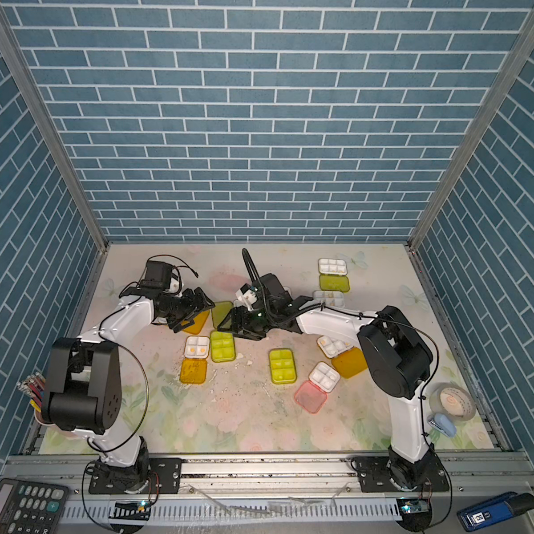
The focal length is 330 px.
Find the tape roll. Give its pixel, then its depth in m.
(452, 399), 0.872 m
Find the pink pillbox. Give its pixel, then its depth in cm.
(324, 378), 89.8 cm
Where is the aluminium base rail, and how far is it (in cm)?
(315, 491), 74.4 cm
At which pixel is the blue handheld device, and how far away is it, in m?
(499, 508), 0.684 m
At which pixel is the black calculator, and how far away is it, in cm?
(15, 505), 69.6 cm
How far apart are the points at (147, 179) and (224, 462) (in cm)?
84.6
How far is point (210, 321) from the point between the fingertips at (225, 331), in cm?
11.5
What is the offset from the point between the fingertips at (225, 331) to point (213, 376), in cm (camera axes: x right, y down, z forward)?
-3.3, 12.2, -0.6
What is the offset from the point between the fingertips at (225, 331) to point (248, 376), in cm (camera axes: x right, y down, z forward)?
6.5, 12.4, -0.1
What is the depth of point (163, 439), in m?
0.803
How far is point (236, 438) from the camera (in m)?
0.810
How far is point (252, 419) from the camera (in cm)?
83.7
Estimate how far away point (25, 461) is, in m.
0.781
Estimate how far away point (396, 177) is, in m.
1.058
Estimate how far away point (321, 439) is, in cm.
81.2
